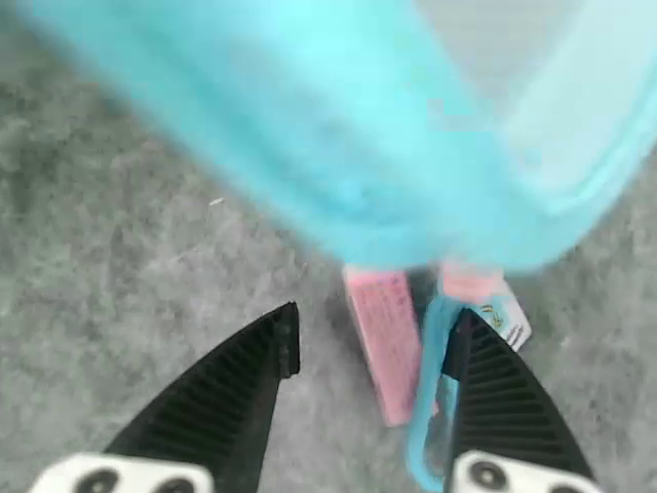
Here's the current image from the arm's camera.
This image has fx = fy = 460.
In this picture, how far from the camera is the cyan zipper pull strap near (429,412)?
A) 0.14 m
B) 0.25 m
A
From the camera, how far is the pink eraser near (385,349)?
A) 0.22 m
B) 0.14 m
B
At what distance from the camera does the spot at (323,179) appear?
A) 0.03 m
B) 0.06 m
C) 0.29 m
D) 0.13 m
D
